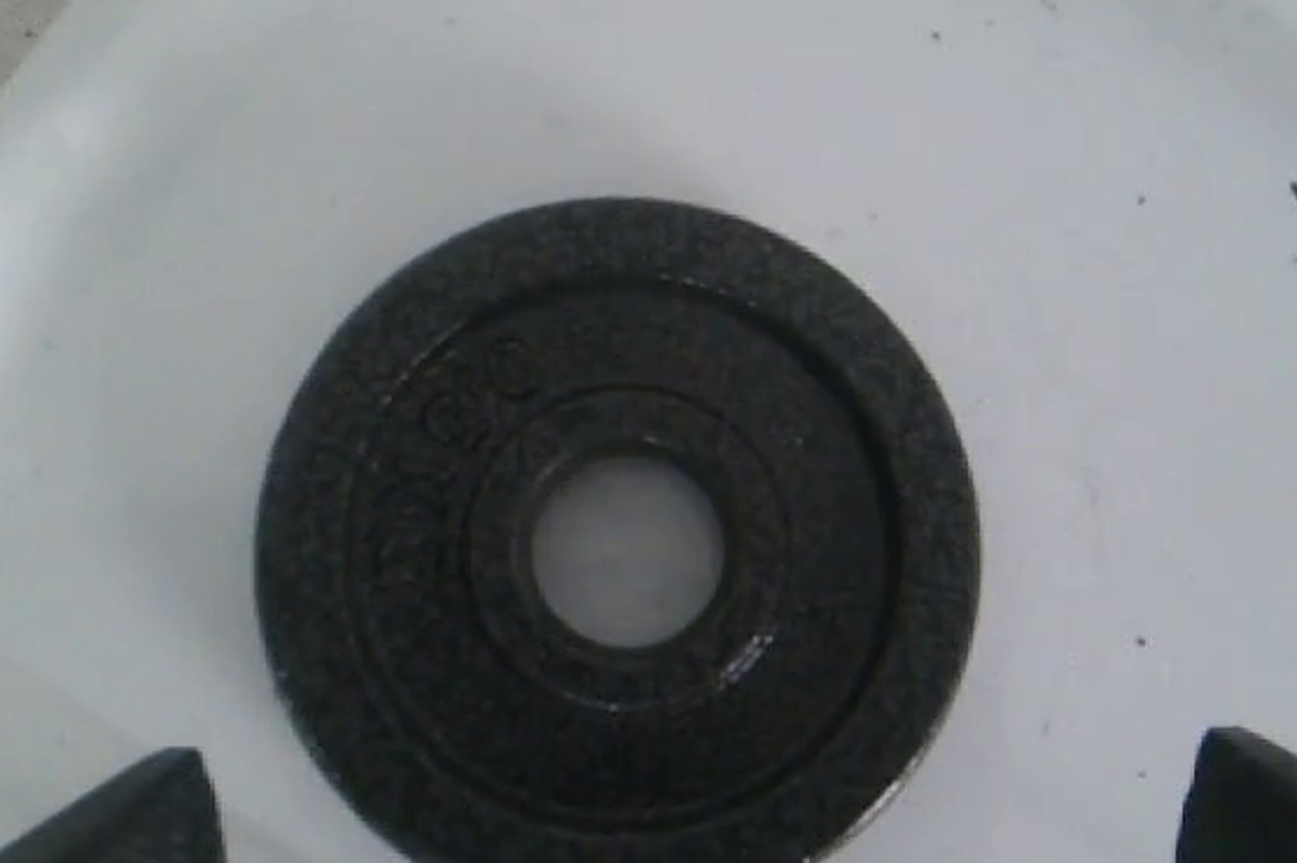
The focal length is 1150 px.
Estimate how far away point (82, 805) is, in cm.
10.1
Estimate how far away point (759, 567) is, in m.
0.15
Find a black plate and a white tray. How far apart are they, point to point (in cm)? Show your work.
Black plate: pixel (621, 553), depth ≈ 15.3 cm
White tray: pixel (1176, 351), depth ≈ 16.8 cm
Offset across the image ≈ 8.5 cm
Depth offset = 16.8 - 15.3 = 1.5 cm
Total distance = sqrt(offset across the image^2 + depth offset^2) = sqrt(8.5^2 + 1.5^2) = 8.6 cm
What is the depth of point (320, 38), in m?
0.16
